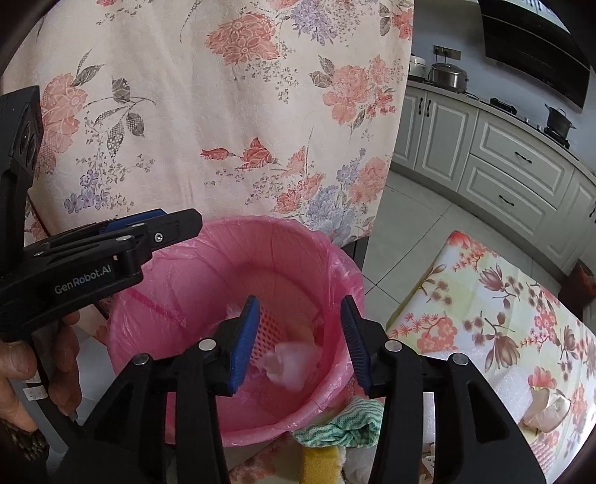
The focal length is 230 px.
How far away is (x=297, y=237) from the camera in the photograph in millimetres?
243

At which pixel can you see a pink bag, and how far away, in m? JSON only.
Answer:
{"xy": [260, 231], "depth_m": 0.266}

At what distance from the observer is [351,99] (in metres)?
0.33

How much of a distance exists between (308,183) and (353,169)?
12.5 cm

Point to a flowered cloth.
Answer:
(502,317)

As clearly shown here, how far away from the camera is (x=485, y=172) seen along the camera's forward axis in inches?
42.13

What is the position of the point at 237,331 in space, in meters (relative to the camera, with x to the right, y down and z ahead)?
(-0.026, 0.035, 0.088)

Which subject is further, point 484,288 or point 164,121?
point 484,288

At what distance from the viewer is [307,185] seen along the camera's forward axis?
1.226 ft

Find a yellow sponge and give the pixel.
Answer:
(320, 463)

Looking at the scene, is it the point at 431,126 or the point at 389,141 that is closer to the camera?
the point at 389,141

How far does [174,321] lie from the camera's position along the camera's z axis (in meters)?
0.27

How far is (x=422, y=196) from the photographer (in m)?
1.49

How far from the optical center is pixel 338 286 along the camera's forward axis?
0.626 ft

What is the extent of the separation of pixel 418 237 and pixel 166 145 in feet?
4.25

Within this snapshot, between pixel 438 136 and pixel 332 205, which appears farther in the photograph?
pixel 438 136

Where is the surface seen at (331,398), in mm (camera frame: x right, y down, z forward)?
(21, 99, 125)

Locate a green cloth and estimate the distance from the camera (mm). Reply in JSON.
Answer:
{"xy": [343, 424], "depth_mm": 121}

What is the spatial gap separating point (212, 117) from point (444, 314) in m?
0.36

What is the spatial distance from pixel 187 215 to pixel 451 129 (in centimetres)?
164.9

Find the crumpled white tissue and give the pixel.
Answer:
[291, 359]

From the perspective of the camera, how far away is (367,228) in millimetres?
596

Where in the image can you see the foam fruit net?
(266,328)
